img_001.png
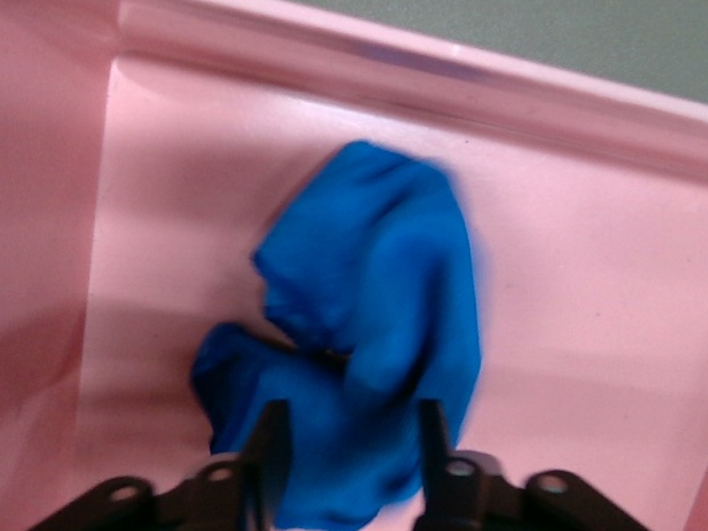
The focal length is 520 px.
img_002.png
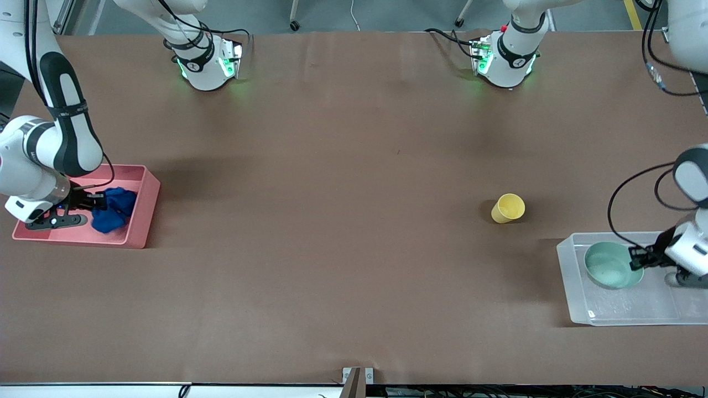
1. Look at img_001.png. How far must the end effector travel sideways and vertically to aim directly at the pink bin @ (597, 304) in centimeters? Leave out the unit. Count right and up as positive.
[+10.2, +2.5]
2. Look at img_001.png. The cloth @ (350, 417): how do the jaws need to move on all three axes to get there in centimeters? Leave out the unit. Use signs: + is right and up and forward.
[-0.1, +0.3, +0.0]
